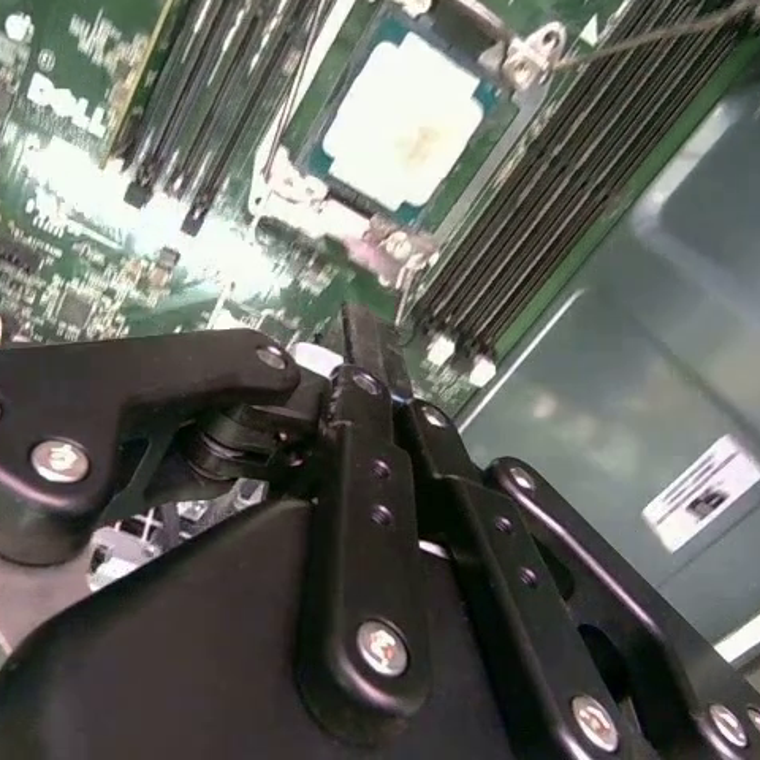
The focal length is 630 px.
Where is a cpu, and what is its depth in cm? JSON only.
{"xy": [412, 125], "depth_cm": 20.9}
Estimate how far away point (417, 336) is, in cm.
24.0
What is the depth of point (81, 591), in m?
0.07
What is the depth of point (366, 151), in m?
0.21
